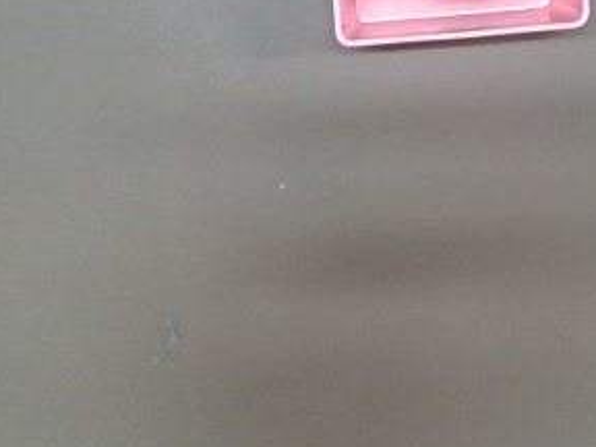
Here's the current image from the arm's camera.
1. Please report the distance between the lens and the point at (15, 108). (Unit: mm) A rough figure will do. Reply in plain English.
Roughly 566mm from the viewpoint.
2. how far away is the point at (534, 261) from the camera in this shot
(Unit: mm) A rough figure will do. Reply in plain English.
Roughly 554mm from the viewpoint.
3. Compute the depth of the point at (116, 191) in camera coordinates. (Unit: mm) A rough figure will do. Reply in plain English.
575mm.
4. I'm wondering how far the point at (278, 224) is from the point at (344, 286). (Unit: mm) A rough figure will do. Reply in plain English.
I get 65mm.
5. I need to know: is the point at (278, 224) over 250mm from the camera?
Yes.
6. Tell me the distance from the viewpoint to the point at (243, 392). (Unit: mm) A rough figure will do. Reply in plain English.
It's 609mm away.
